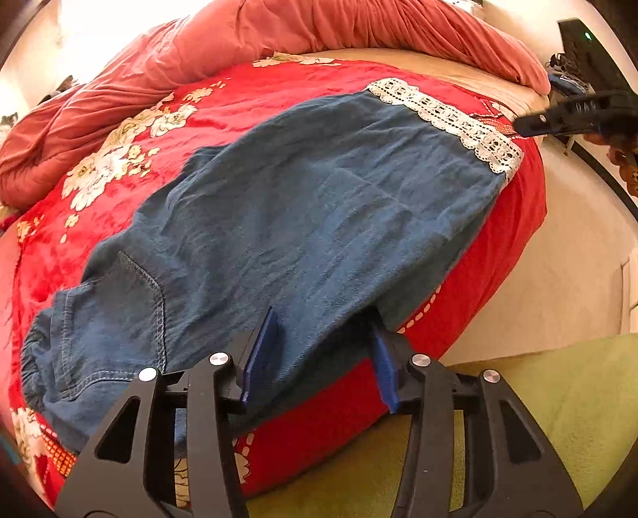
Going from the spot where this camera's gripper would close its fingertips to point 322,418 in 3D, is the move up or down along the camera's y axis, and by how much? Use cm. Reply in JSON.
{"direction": "down", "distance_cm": 5.2}

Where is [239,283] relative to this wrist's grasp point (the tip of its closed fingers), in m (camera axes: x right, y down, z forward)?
(-0.045, -0.019, 0.006)

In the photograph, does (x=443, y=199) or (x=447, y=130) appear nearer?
(x=443, y=199)

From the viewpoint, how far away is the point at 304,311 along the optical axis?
0.122 meters

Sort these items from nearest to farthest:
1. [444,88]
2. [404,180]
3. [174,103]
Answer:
1. [404,180]
2. [444,88]
3. [174,103]

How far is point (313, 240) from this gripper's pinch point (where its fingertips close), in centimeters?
4.7

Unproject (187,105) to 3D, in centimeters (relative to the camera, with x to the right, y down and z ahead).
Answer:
(-26.6, -30.3, 37.7)

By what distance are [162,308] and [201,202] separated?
7.8cm

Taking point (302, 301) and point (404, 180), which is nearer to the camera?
point (302, 301)

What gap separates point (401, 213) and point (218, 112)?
34.2 centimetres

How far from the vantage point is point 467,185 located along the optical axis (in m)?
0.166

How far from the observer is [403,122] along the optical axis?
20.9 centimetres

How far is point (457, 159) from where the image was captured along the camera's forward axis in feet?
0.590

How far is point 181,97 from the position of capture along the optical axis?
0.421 meters

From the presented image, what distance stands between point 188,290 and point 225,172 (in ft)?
0.290

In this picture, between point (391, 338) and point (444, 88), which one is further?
point (444, 88)

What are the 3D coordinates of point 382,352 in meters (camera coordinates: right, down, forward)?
(0.024, 0.036, 0.084)

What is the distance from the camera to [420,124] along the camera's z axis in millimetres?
208

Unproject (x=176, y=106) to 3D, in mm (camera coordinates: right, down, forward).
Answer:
(-307, -321, 393)

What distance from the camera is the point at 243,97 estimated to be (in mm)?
356

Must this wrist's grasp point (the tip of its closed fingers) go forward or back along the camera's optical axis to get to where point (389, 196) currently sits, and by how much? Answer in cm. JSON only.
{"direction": "forward", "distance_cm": 2.7}

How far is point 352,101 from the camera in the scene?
0.209 meters

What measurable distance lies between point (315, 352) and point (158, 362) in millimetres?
92

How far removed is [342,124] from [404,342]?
18.7 cm

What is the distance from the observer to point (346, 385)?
0.388ft

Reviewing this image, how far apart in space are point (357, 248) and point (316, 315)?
45 millimetres

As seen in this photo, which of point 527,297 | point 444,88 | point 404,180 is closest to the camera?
point 404,180
